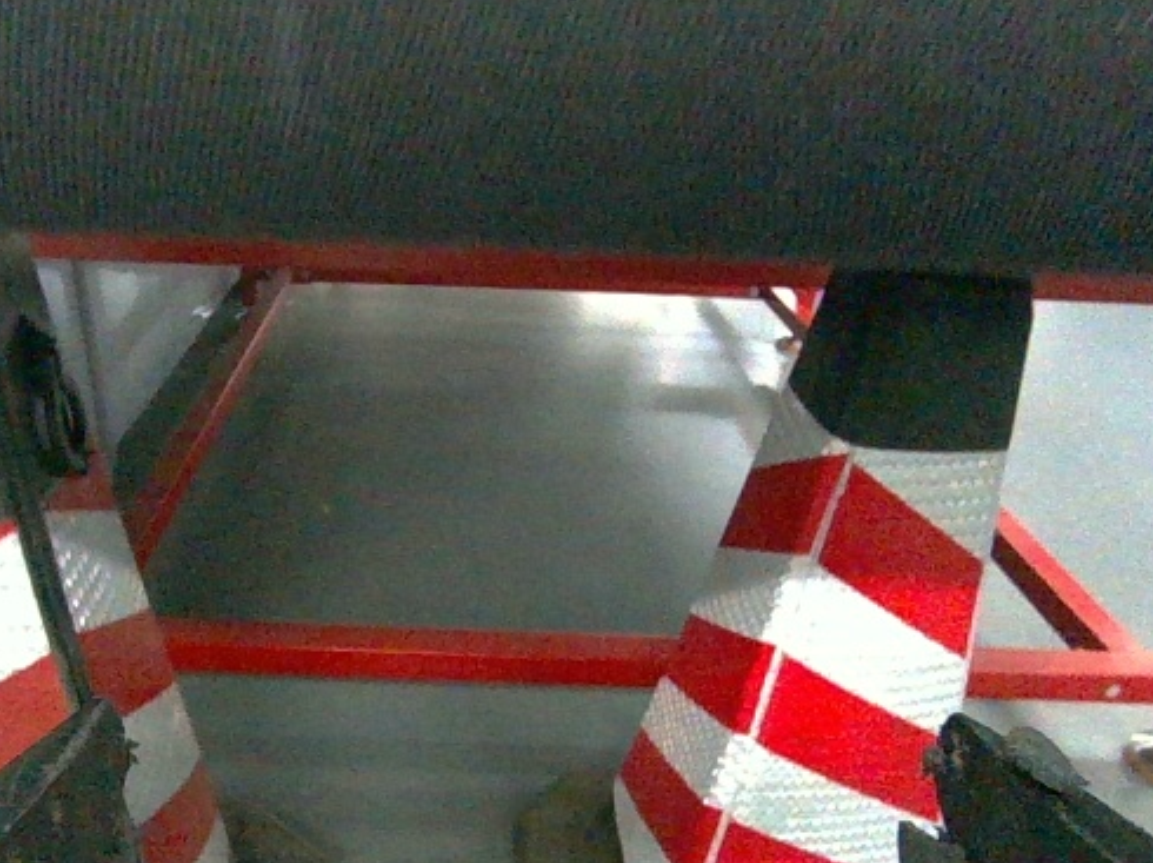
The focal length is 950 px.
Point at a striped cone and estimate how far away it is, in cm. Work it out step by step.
Position in the image: (768, 786)
Opposite edges: (690, 618), (966, 668)
Size in the image = √((966 - 690)² + (668 - 618)²) = 280 px
True size ≈ 18.0 cm
Depth = focal length · true size / size in the image = 950 · 18.0 / 280 = 61.1 cm
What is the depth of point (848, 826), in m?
0.63
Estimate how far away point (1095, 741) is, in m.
1.05
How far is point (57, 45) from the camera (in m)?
0.14
